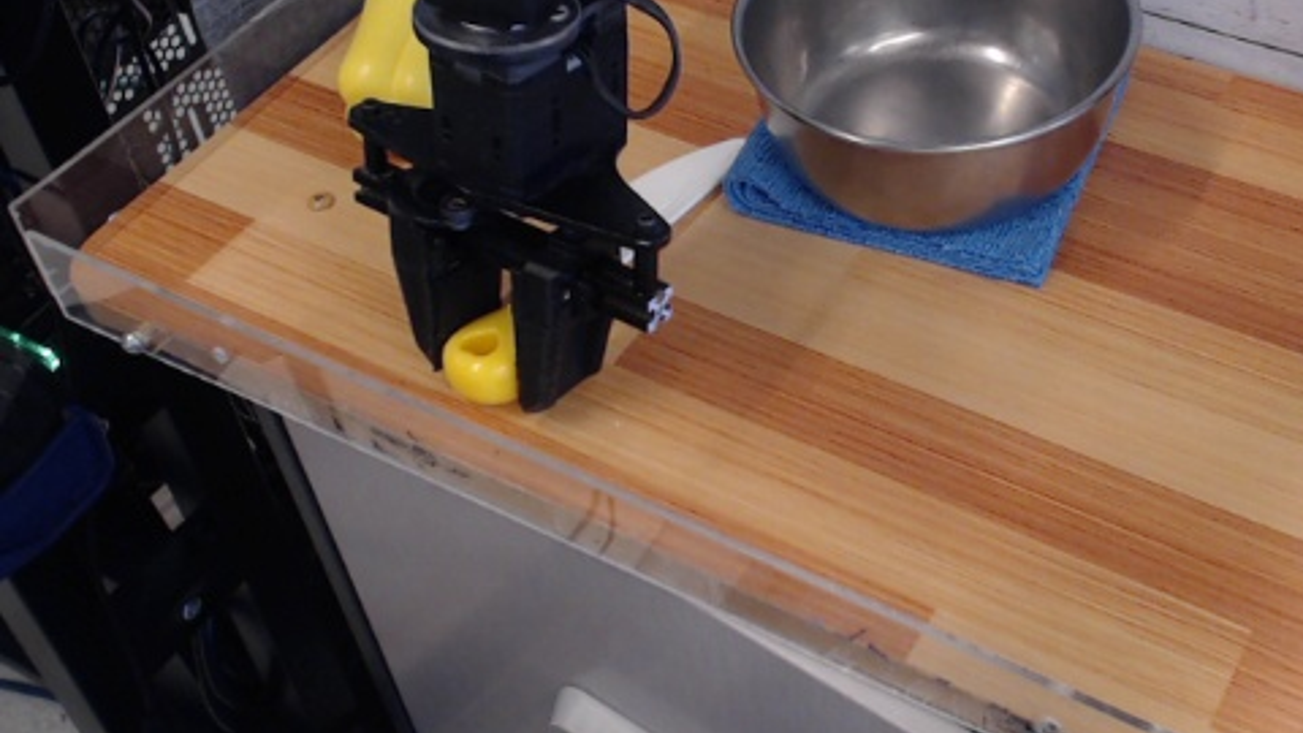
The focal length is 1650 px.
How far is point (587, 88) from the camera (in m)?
0.425
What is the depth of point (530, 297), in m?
0.424
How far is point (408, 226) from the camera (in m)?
0.438
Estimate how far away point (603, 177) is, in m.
0.429
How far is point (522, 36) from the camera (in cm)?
39.3
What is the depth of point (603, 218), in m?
0.414
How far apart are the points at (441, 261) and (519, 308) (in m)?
0.037
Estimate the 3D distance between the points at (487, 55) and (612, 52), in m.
0.047
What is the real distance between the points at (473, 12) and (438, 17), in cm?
1.0
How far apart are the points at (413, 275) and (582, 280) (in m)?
0.054
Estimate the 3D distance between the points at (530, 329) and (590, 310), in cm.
1.6
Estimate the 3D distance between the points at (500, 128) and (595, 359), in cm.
8.2
